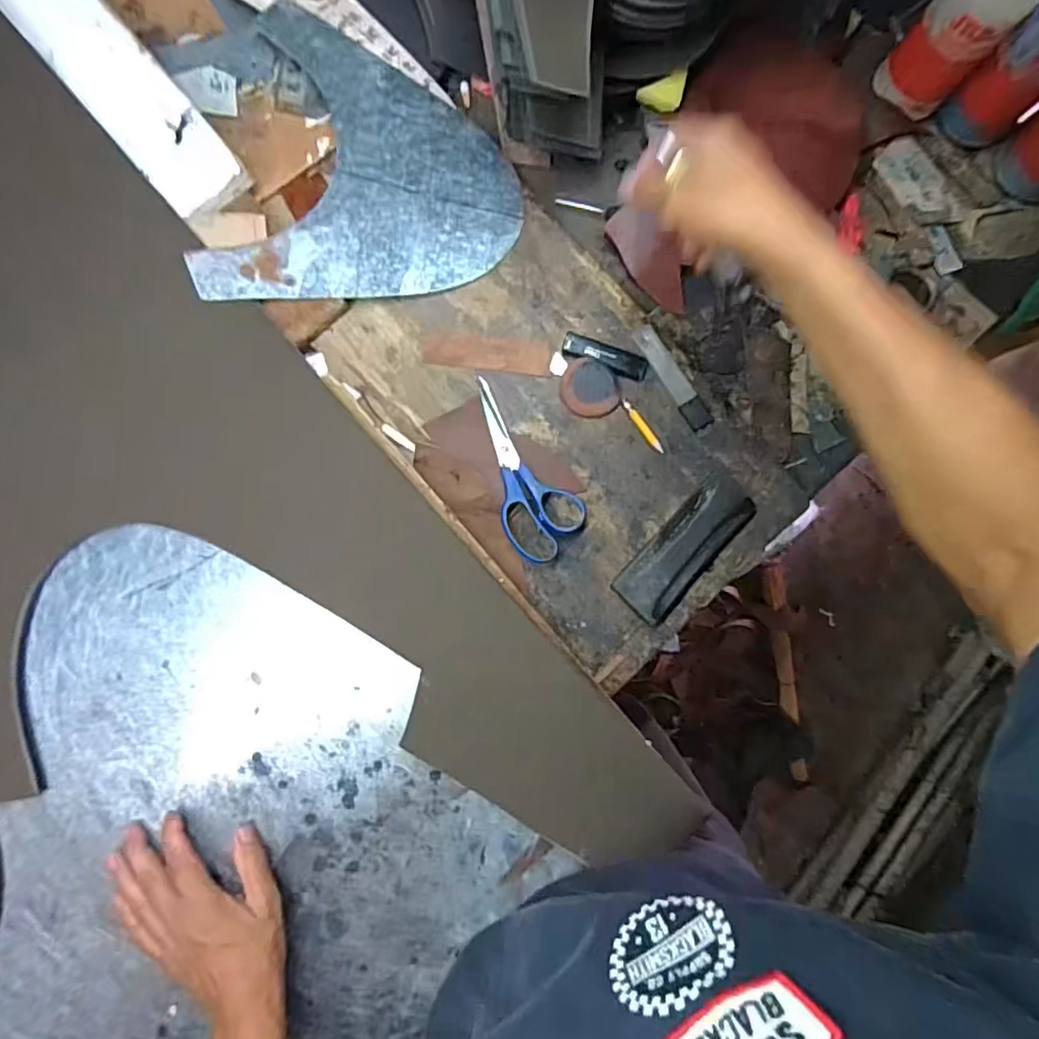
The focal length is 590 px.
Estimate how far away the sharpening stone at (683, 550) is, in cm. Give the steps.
Opposite edges: (742, 487), (630, 609)
Actual size parallel to the image plane ≈ 15.2 cm
Size in the image = √((742 - 630)² + (609 - 487)²) = 166 px
Depth = focal length × actual size / size in the image = 590 × 15.2 / 166 = 54.0 cm
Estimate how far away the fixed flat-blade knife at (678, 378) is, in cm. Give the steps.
Opposite edges: (639, 329), (706, 428)
Actual size parallel to the image plane ≈ 11.4 cm
Size in the image = √((706 - 639)² + (428 - 329)²) = 120 px
Depth = focal length × actual size / size in the image = 590 × 11.4 / 120 = 56.0 cm
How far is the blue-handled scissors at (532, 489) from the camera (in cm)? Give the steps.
Opposite edges: (477, 382), (587, 519)
Actual size parallel to the image plane ≈ 16.1 cm
Size in the image = √((587 - 477)² + (519 - 382)²) = 176 px
Depth = focal length × actual size / size in the image = 590 × 16.1 / 176 = 54.0 cm
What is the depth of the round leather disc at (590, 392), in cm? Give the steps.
Opposite edges: (559, 389), (620, 389)
Actual size parallel to the image plane ≈ 5.7 cm
Size in the image = 620 - 559 = 61 px
Depth = focal length × actual size / size in the image = 590 × 5.7 / 61 = 55.1 cm
